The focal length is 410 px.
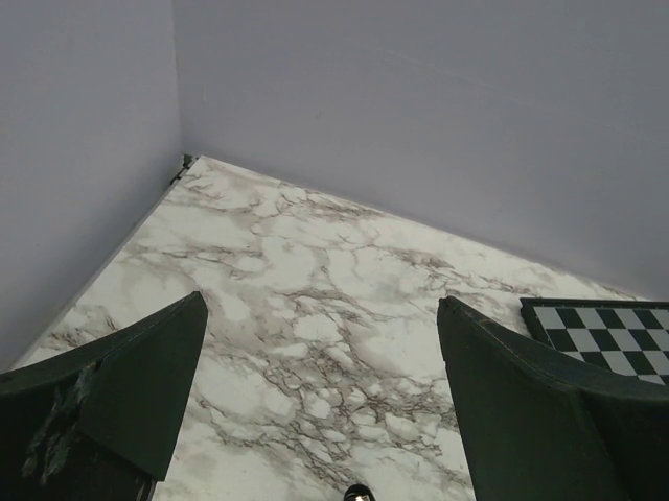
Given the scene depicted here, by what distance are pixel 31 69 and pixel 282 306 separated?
0.337m

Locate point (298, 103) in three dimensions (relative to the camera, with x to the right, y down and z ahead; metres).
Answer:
(-0.056, -0.219, 0.588)

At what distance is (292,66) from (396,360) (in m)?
0.411

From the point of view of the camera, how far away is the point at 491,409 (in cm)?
9.9

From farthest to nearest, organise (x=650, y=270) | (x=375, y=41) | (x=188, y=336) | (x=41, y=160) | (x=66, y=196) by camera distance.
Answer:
(x=650, y=270), (x=375, y=41), (x=66, y=196), (x=41, y=160), (x=188, y=336)

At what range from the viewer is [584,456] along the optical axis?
0.063 metres

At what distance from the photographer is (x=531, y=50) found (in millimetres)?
477

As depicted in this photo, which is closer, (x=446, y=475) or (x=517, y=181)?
(x=446, y=475)

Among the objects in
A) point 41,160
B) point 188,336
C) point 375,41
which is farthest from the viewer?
point 375,41

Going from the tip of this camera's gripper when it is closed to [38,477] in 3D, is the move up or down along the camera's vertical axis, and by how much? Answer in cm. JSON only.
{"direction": "down", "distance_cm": 1.9}

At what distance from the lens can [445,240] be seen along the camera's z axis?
0.662m

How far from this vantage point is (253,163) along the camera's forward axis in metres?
0.672

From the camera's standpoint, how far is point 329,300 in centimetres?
53.0

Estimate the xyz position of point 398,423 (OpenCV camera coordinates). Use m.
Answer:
(0.066, 0.181, 0.440)

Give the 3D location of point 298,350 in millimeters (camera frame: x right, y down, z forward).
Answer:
(-45, 109, 473)

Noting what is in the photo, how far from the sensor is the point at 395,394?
0.462 metres

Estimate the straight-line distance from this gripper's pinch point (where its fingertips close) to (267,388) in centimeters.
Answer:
31.8

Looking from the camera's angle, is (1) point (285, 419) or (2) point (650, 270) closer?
(1) point (285, 419)

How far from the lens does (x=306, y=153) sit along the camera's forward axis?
2.103ft

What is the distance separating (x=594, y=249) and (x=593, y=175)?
14.0 cm

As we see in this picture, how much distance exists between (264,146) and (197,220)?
0.546 feet

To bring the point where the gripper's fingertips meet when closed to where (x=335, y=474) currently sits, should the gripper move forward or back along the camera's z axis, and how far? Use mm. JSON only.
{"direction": "forward", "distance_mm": 243}

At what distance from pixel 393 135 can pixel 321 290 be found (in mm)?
248

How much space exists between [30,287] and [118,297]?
8.3cm

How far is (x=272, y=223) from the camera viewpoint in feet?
1.966

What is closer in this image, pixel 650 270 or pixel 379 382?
pixel 379 382

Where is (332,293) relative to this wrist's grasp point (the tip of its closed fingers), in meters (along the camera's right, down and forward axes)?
(0.001, 0.032, 0.389)
